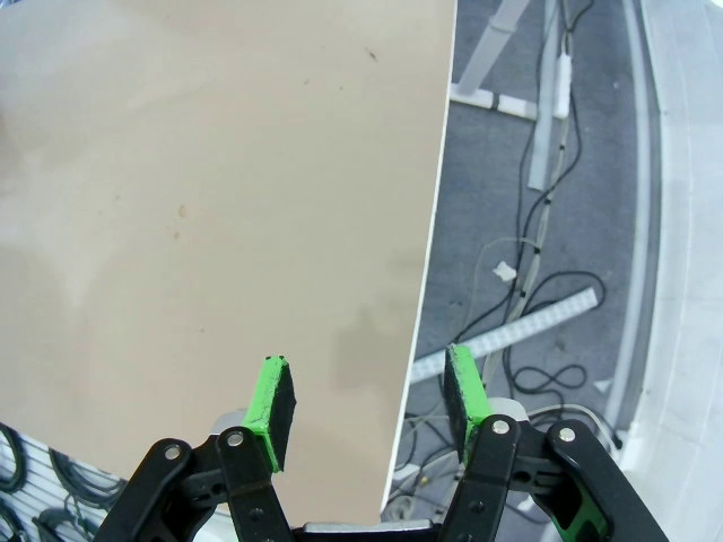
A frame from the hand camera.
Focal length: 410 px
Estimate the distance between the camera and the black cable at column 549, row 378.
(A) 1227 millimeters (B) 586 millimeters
A
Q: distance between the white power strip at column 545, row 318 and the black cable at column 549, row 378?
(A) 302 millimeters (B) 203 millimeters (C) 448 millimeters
B
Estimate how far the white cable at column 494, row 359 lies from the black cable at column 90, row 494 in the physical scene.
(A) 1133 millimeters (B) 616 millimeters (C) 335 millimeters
A
